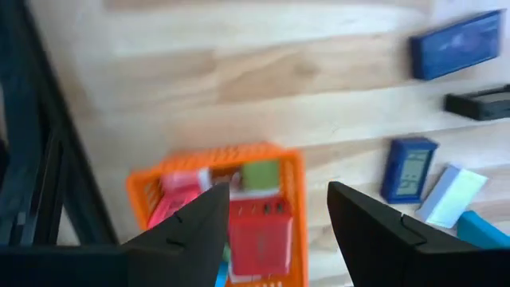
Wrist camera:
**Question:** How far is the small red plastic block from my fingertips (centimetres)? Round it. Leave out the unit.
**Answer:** 7

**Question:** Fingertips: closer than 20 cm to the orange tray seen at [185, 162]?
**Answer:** yes

